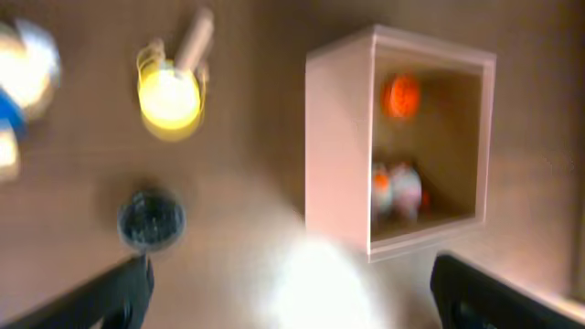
Point (150, 83) and point (481, 195): which of them is farther from the lens? Reply in plain English. -> Point (481, 195) is the more distant one.
Point (267, 112) is how far from the camera? Reply in plain English. -> I'd estimate 0.314 m.
what depth is point (333, 272) at
Reply in plain English. -> The camera is 0.372 m from point (333, 272).
